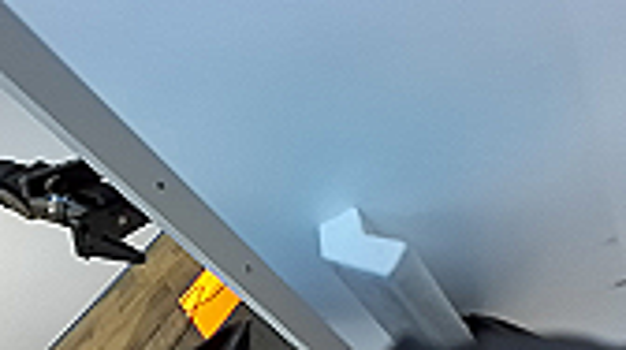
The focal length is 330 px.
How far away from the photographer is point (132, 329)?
2.264 meters

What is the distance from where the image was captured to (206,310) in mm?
1948

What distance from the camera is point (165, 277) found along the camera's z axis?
2567 mm

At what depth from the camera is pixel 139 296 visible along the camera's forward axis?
257.8 cm

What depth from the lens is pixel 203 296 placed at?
2.081m

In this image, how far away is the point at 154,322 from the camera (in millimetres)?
2182

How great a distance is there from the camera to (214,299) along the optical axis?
1.981 meters

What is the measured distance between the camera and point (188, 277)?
2357 millimetres
